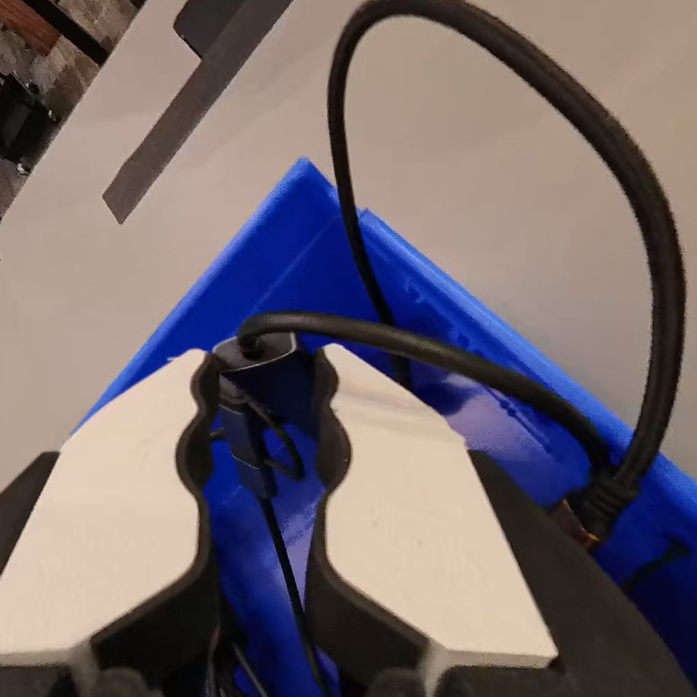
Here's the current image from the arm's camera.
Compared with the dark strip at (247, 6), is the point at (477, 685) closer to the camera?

yes

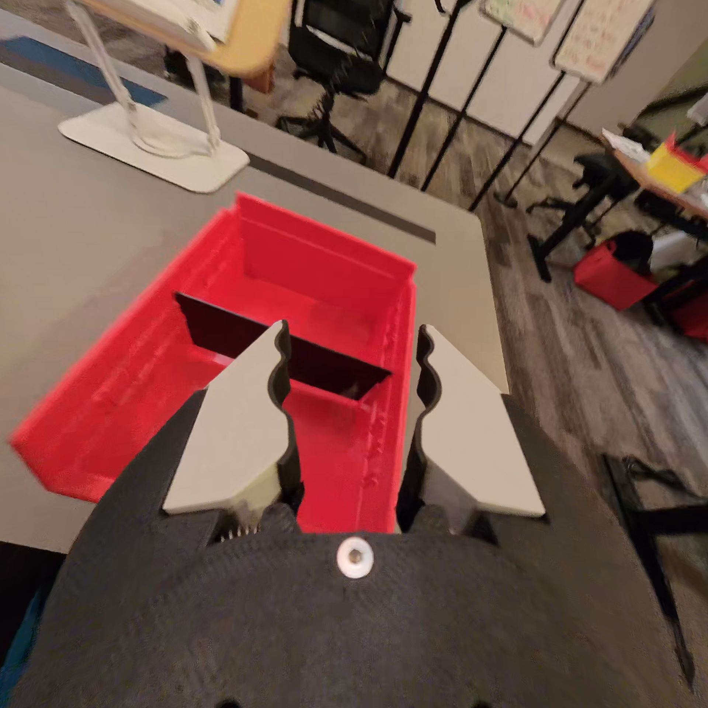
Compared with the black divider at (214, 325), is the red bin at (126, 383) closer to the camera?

yes

